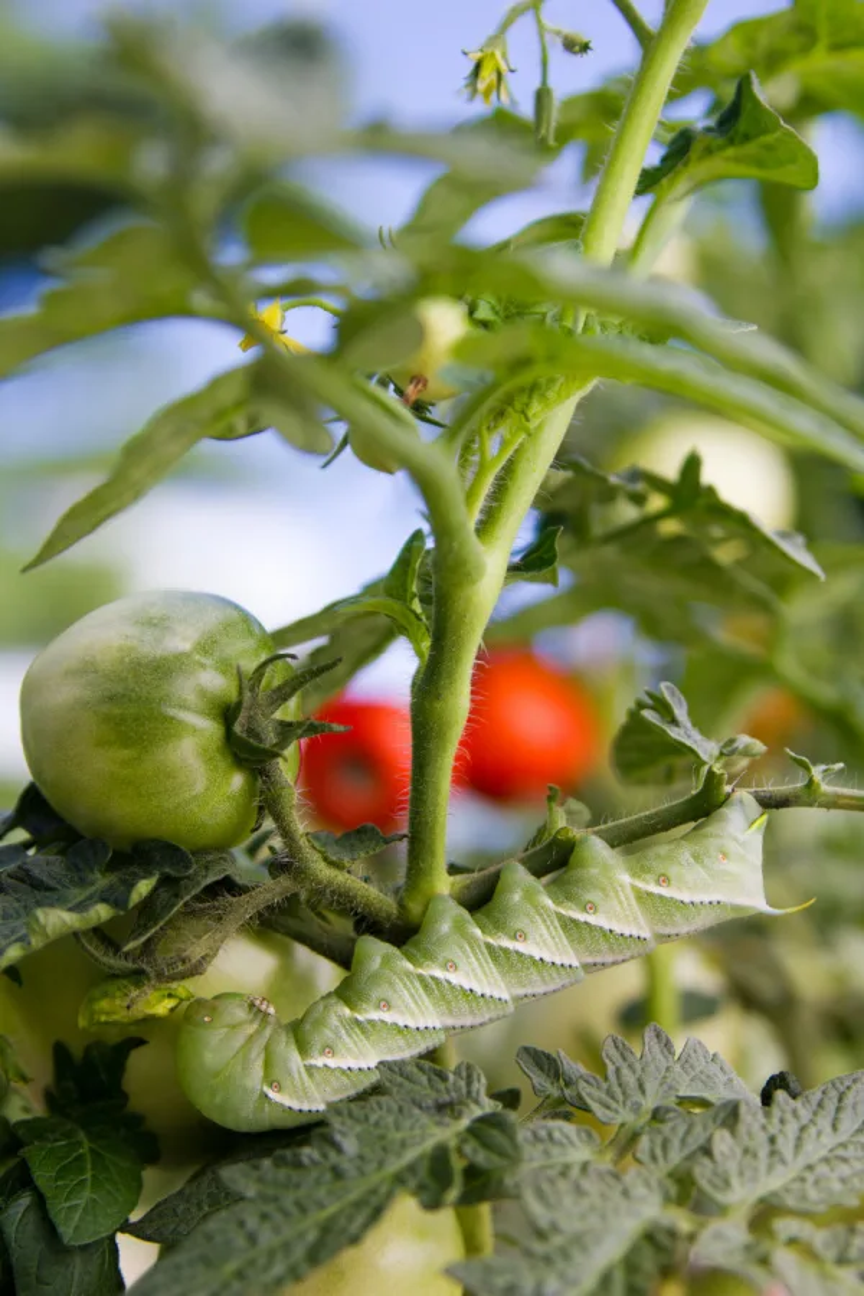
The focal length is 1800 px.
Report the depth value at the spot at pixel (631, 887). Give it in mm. 313 mm
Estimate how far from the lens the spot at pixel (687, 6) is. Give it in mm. 305 mm
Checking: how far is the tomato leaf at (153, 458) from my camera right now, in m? 0.244 m
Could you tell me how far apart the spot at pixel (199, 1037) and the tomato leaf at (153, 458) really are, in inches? 3.8 in
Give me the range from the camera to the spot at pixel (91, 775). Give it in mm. 280 mm
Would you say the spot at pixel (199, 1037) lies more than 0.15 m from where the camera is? Yes
